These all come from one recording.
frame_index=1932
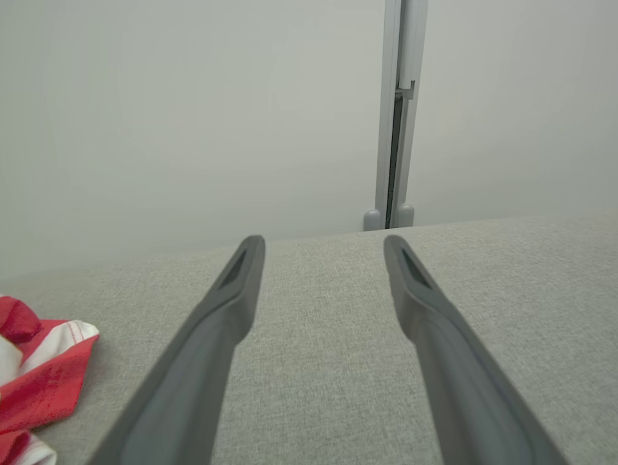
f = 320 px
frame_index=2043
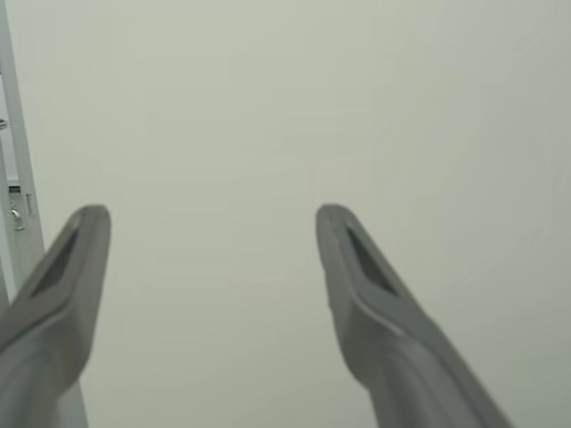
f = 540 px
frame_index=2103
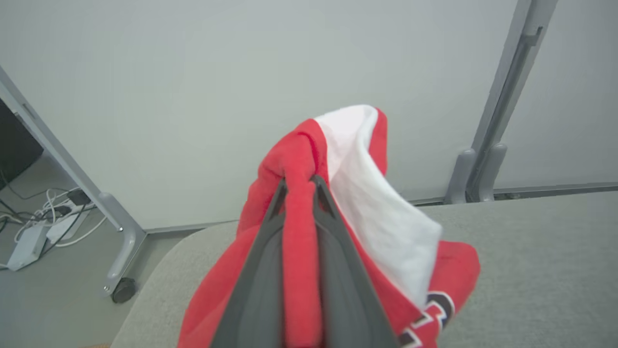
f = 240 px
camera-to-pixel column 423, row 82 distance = 48 cm.
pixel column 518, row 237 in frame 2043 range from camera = 66 cm.
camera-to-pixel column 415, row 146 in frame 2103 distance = 58 cm.
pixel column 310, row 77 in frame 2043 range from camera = 68 cm.
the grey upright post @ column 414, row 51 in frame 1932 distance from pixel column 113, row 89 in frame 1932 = 54 cm.
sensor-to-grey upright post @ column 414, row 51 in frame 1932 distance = 57 cm.
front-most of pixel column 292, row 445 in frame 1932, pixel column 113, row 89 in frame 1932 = Pixel column 292, row 445 in frame 1932.
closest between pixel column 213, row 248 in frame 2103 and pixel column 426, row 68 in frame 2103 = Pixel column 213, row 248 in frame 2103.
